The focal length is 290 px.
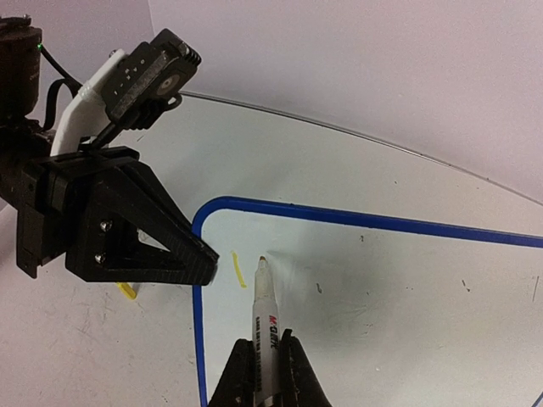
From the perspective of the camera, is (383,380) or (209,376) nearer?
(383,380)

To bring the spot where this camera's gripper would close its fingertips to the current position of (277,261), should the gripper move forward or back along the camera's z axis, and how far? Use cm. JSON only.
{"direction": "forward", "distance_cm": 5.7}

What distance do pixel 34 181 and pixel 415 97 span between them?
555 millimetres

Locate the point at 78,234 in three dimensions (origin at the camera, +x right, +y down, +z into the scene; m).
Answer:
(-0.102, 0.017, 0.136)

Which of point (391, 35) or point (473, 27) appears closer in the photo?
point (473, 27)

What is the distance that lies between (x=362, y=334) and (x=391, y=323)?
1.8 cm

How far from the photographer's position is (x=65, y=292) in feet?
1.04

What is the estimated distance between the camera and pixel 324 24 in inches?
18.06

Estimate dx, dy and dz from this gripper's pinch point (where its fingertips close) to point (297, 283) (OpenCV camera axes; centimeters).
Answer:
(1.5, -0.9, 5.7)

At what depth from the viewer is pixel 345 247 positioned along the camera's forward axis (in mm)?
141

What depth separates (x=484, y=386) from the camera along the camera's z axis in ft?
0.42

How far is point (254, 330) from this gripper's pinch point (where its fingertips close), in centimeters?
1.0

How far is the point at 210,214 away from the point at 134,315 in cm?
23.0

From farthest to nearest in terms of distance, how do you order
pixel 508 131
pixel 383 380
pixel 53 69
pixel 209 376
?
pixel 53 69 > pixel 508 131 > pixel 209 376 > pixel 383 380

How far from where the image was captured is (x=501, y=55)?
1.058 feet

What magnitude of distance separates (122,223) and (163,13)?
694mm

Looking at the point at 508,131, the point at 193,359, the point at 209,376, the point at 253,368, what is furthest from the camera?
the point at 508,131

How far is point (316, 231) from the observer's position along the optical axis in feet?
0.47

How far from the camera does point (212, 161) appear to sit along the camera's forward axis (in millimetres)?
488

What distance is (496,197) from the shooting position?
0.41 m

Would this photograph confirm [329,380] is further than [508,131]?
No

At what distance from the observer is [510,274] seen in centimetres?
12.1

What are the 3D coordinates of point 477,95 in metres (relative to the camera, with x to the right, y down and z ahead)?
(0.368, -0.189, 0.392)

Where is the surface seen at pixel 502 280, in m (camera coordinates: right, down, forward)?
(0.133, 0.043, 0.123)

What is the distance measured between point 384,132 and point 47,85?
28.43 inches

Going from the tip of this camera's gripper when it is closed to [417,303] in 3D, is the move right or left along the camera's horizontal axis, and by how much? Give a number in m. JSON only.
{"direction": "right", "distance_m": 0.079}

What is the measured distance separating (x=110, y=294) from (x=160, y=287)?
6.9 cm
